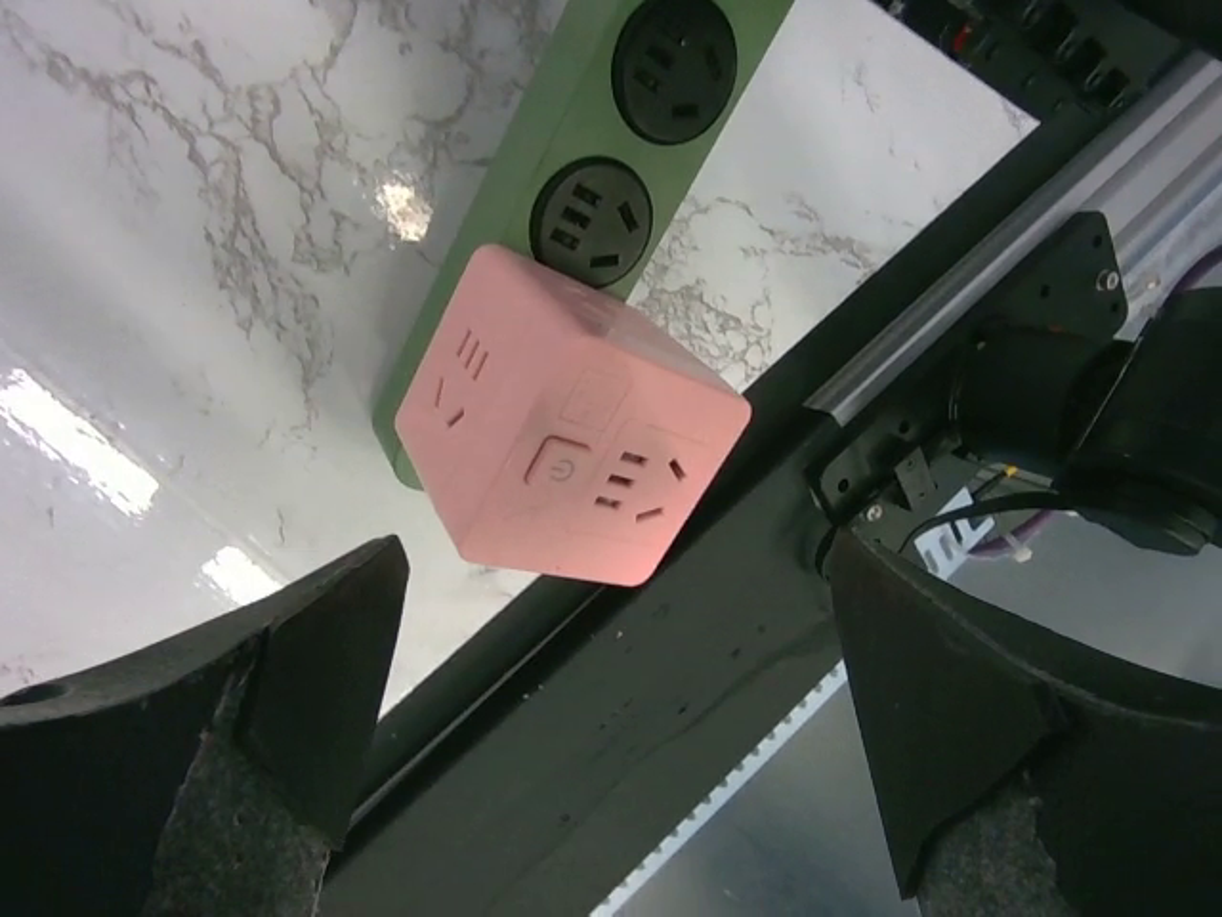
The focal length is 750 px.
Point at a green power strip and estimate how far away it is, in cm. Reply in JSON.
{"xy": [569, 123], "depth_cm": 19.0}
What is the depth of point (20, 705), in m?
0.070
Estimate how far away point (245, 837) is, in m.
0.086
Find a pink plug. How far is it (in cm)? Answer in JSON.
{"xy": [566, 434], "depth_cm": 16.1}
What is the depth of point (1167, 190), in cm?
38.4
